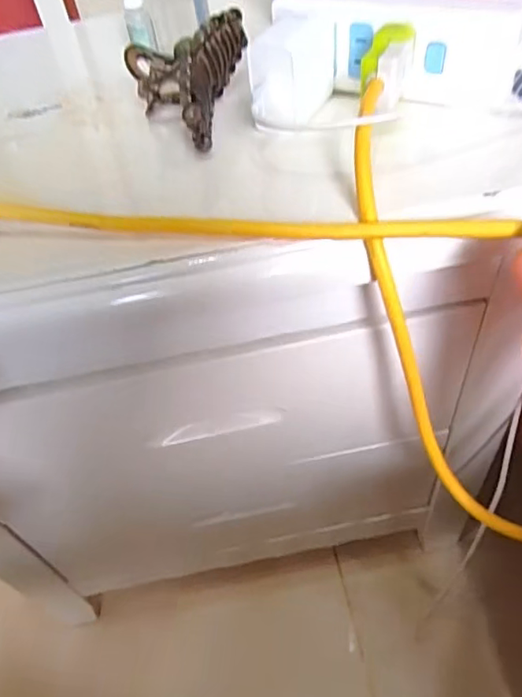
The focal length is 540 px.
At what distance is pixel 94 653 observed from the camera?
23.91 inches

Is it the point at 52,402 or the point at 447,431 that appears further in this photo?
the point at 447,431

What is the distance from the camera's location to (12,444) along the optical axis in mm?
381

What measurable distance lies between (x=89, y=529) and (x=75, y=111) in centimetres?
35.3

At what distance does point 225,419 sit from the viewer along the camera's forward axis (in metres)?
0.391

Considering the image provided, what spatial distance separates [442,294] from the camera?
0.325 metres

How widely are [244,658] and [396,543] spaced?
0.215 metres

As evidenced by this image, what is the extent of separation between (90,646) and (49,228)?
0.523 metres

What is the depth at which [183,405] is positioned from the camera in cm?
37.4

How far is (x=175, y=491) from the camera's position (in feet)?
1.548

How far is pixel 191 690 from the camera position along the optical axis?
1.926ft

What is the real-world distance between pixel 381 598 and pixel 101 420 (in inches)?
16.36

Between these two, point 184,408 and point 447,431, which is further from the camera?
point 447,431

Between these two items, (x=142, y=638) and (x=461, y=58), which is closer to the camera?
(x=461, y=58)

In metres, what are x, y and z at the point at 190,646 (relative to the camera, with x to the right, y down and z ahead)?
(-0.079, 0.333, 0.613)

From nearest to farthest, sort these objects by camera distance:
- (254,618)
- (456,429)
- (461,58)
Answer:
(461,58) → (456,429) → (254,618)

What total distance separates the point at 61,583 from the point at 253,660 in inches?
8.91

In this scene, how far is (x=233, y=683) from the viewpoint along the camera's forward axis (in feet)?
1.934

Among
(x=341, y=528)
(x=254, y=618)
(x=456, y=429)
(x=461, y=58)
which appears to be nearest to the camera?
(x=461, y=58)

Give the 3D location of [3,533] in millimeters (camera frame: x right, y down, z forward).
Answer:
(-219, 157, 464)

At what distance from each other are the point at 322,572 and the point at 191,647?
0.169 meters

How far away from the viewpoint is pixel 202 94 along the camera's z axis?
33.3cm

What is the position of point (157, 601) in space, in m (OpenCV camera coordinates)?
(-0.122, 0.298, 0.645)
